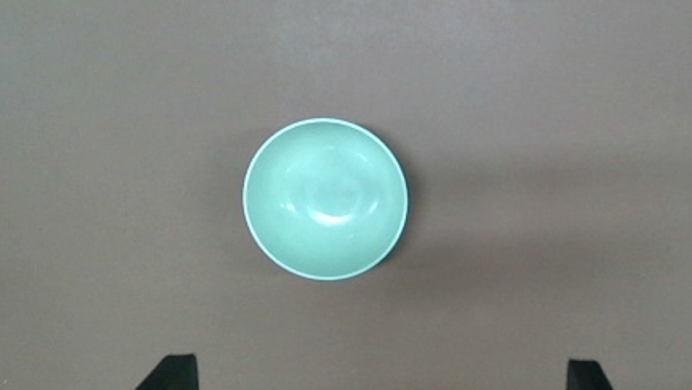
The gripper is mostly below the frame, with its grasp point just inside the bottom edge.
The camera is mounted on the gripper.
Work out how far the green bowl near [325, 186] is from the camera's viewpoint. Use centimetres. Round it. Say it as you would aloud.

fifty-six centimetres

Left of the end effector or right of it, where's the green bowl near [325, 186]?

left

